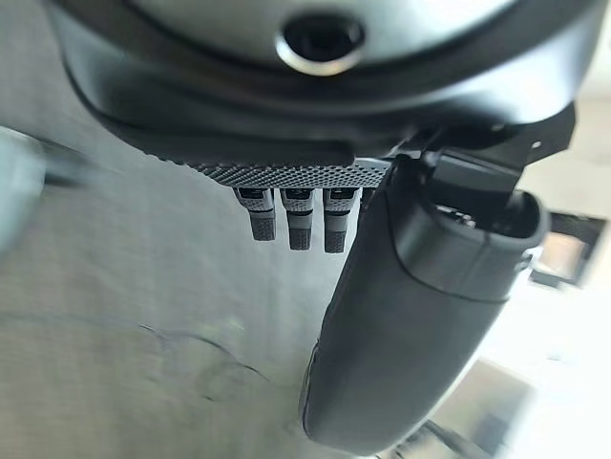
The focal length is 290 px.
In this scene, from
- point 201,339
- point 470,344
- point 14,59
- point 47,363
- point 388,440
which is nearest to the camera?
point 470,344

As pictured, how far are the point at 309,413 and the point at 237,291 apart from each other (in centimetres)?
79.8

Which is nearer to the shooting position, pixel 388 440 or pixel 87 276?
pixel 388 440

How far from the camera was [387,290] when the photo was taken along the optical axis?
6.2cm

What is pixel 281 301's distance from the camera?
997mm

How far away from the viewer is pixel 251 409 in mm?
1065

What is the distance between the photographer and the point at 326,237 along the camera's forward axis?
193 millimetres

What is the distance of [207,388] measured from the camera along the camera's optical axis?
0.878 meters

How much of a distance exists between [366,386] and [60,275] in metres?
0.675

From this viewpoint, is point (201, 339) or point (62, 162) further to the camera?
point (201, 339)

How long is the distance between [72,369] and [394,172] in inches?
31.50

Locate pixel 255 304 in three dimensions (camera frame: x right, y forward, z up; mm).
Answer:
(-204, 914, -197)

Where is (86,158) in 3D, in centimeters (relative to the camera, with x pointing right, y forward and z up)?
(-41.6, 51.2, 15.0)

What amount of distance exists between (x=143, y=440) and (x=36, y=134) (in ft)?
2.521

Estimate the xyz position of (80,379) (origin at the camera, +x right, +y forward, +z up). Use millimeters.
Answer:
(-508, 609, -289)

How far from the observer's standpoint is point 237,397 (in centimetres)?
98.4

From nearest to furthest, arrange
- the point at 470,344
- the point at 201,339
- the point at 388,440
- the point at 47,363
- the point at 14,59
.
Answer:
1. the point at 470,344
2. the point at 388,440
3. the point at 14,59
4. the point at 47,363
5. the point at 201,339

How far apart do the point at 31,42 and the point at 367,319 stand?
654mm

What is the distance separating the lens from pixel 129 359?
67.5 centimetres

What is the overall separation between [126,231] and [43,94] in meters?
0.260

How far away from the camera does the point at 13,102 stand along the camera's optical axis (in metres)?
0.428

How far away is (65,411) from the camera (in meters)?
0.605

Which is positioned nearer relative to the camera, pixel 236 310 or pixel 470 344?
pixel 470 344
